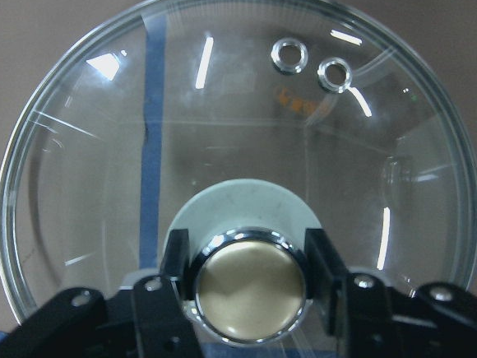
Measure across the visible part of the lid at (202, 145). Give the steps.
Actual size: about 23.9 cm
Endpoints: (3, 161), (462, 126)
Size in pixels = sqrt((462 - 3)^2 + (161 - 126)^2) = 460 px
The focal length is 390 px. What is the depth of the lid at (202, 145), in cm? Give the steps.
Depth = focal length * actual size / size in pixels = 390 * 23.9 / 460 = 20.3 cm
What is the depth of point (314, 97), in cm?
20.0
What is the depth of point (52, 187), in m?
0.208
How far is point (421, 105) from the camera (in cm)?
19.8
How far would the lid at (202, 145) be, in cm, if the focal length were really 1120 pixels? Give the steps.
Depth = focal length * actual size / size in pixels = 1120 * 23.9 / 460 = 58.2 cm
